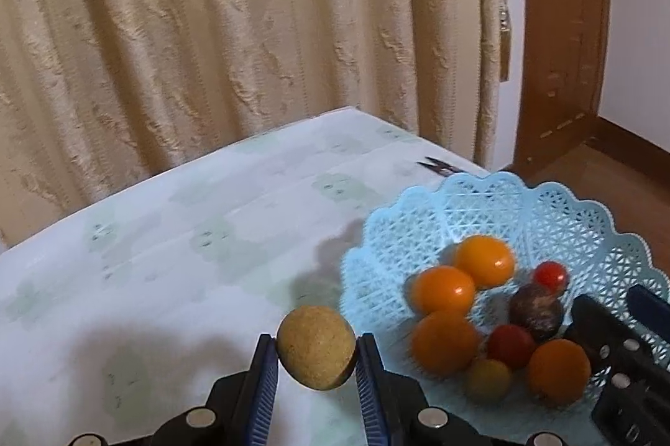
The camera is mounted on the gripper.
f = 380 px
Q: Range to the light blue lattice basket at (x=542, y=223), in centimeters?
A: It's about 25.6 cm away.
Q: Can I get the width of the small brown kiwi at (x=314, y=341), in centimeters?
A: It measures about 2.3 cm.
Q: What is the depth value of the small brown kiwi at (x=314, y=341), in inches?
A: 4.3 in, roughly.
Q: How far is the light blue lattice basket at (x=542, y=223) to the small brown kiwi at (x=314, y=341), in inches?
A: I'd say 9.1 in.
